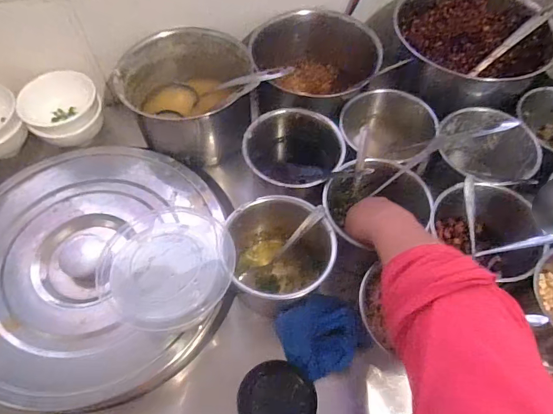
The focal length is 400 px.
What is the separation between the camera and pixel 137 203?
0.575 metres

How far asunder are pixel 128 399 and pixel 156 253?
0.183m

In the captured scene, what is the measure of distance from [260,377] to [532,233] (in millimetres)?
386

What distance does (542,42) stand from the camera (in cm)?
63.5

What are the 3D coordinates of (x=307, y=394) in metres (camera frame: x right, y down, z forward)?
(0.036, 0.218, 0.444)

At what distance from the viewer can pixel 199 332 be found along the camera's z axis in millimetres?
492

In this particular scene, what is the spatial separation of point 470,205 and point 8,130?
67.4 centimetres

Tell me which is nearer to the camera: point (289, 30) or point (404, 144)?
point (404, 144)

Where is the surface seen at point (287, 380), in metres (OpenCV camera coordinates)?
(0.013, 0.203, 0.448)

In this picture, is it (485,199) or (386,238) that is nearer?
(386,238)

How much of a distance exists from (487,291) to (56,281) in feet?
1.630

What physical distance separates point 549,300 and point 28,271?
0.678m

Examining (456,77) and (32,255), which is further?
(456,77)

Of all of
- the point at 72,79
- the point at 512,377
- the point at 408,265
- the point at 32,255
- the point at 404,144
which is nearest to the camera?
the point at 512,377

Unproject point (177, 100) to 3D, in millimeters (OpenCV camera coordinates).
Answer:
(-168, -176, 715)

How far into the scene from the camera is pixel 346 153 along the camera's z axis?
0.546 metres

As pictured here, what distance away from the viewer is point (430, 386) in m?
0.263

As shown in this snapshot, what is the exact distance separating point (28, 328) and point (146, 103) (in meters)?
0.397

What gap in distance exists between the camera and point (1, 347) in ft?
1.518

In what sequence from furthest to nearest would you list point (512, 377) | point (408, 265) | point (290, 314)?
point (290, 314) > point (408, 265) > point (512, 377)

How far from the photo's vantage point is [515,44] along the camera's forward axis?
0.650 m

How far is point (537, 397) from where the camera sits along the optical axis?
223mm

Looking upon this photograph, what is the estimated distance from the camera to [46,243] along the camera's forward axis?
54.4cm
